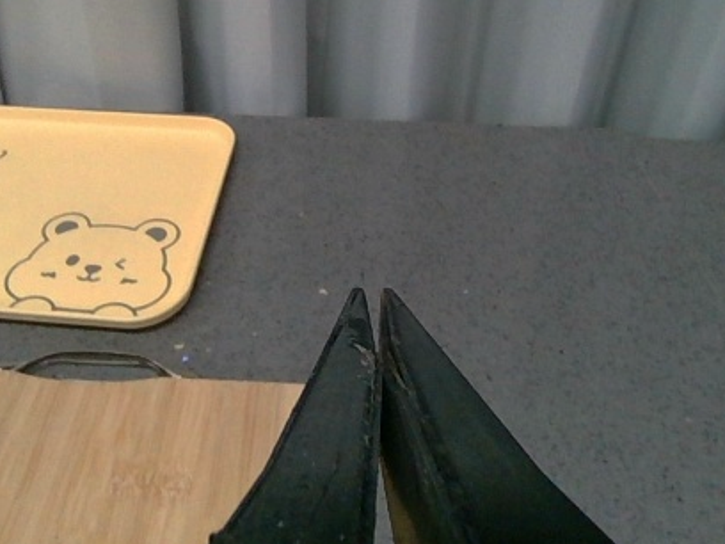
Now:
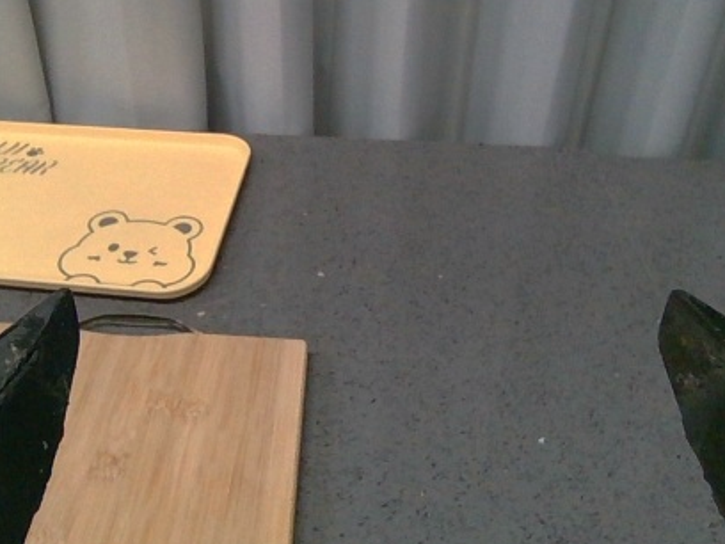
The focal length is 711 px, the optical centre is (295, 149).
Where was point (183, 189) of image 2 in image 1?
[157, 184]
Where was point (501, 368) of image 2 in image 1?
[549, 414]
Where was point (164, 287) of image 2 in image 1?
[134, 312]
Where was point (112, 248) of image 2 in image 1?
[71, 261]
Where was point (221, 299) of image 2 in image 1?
[203, 326]
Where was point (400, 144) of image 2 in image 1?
[408, 126]
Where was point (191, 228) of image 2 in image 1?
[166, 234]
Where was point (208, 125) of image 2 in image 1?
[185, 103]
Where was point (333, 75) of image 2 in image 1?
[329, 46]
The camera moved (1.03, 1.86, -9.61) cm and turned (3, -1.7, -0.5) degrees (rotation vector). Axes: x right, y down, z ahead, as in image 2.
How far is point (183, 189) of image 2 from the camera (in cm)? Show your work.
Match in image 1: (157, 184)
Lens distortion: small
With the camera's turn undone = (157, 184) rotated by (-3, 1.7, 0.5) degrees = (178, 220)
Shift in y = 220 − 189 = 31 px
Pixels from centre = 220 − 149 = 71 px
Depth = (focal length × move down − pixels from centre × move ahead) ÷ shift = (711 × 1.86 − 71 × (-9.61)) ÷ 31 = (1322.46 − (-682.31)) ÷ 31 = 2004.77 ÷ 31 = 64.7 cm
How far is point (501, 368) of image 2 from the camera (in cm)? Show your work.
Match in image 1: (549, 414)
Lens distortion: small
With the camera's turn undone = (549, 414) rotated by (-3, 1.7, 0.5) degrees = (576, 463)
Shift in y = 463 − 368 = 95 px
Pixels from centre = 463 − 149 = 314 px
Depth = (focal length × move down − pixels from centre × move ahead) ÷ shift = (711 × 1.86 − 314 × (-9.61)) ÷ 95 = (1322.46 − (-3017.54)) ÷ 95 = 4340 ÷ 95 = 45.7 cm
